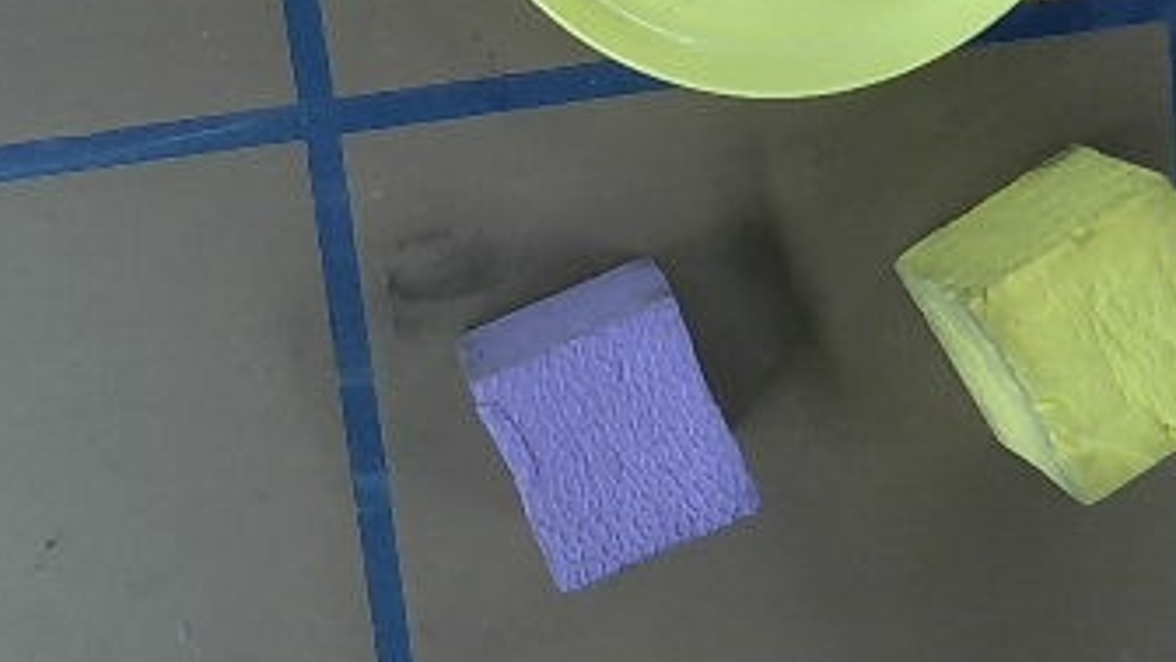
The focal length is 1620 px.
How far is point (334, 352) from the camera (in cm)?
45.1
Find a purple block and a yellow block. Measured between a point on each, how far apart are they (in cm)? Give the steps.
Purple block: pixel (593, 401), depth ≈ 39.2 cm
Yellow block: pixel (1100, 341), depth ≈ 39.3 cm
Difference across the image ≈ 12.4 cm
Depth difference = 39.3 − 39.2 = 0.1 cm
Distance = √(difference across the image² + depth difference²) = √(12.4² + 0.1²) = 12.4 cm
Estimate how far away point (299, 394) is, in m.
0.453
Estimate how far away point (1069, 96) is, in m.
0.442
